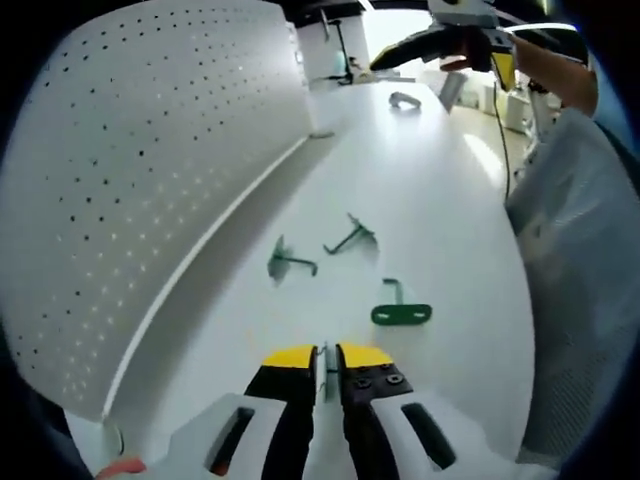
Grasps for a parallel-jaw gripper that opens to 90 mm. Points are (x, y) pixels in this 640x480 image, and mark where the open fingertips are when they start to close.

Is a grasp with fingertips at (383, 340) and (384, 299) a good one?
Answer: Yes

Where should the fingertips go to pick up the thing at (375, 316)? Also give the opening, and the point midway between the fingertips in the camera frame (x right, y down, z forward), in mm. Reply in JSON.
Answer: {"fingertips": [[399, 299], [400, 339]], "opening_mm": 32, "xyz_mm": [56, 54, 143]}

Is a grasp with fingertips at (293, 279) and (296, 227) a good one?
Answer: No

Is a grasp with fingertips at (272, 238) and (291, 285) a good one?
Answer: No

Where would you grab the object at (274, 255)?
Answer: [[271, 284], [288, 238]]

